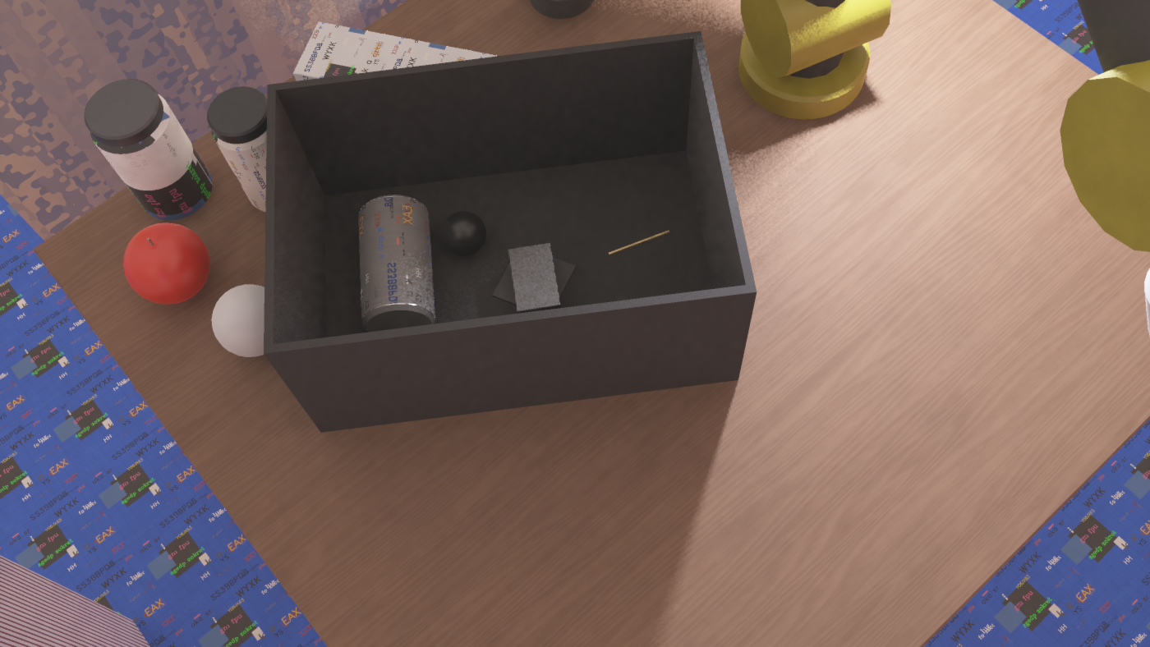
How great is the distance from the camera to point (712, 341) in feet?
3.00

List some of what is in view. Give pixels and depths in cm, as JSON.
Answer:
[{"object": "ball", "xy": [241, 320], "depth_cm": 97.4}, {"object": "jar", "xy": [148, 149], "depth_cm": 99.7}]

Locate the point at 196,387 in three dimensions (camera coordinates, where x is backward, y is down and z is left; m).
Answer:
(-1.017, 0.059, 0.350)

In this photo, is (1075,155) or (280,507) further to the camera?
(280,507)

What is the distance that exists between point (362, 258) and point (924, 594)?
1.862 feet

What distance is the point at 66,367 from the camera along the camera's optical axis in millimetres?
2026

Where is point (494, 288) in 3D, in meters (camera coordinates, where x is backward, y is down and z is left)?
(-1.044, -0.033, 0.077)

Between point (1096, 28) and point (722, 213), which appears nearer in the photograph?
point (1096, 28)

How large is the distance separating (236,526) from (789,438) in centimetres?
121.3

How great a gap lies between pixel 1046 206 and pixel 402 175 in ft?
2.05

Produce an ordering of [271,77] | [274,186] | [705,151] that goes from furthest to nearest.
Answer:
[271,77] > [705,151] > [274,186]

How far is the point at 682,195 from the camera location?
108.0cm

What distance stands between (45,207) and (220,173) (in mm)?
454

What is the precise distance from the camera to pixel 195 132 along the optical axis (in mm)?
1526

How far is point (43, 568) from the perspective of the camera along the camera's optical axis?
1.86 m

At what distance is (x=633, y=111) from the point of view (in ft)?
3.40

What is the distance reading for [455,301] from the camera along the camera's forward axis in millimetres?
1040

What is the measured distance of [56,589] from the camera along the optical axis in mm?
1551
